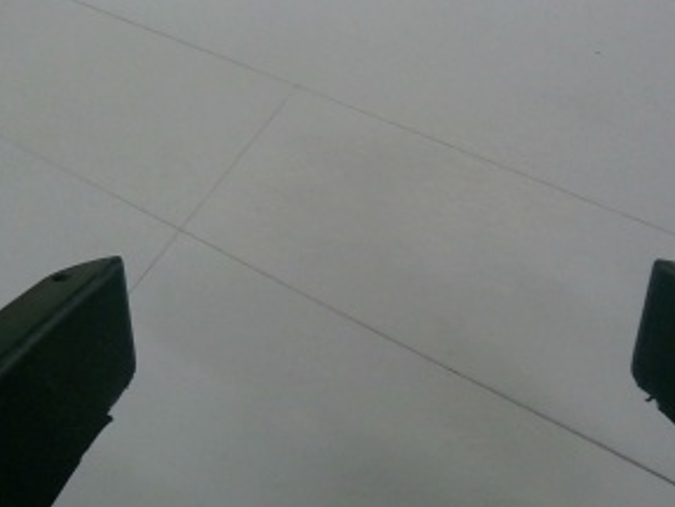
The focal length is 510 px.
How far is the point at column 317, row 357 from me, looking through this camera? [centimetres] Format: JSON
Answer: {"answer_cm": 18.5}
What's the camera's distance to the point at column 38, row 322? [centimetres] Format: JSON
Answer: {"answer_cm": 6.6}
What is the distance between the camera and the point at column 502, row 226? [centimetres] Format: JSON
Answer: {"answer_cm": 20.8}
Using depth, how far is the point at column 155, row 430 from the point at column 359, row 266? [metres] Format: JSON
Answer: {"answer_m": 0.094}
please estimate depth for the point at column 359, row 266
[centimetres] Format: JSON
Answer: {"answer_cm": 20.2}
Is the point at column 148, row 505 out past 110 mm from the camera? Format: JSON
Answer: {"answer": true}
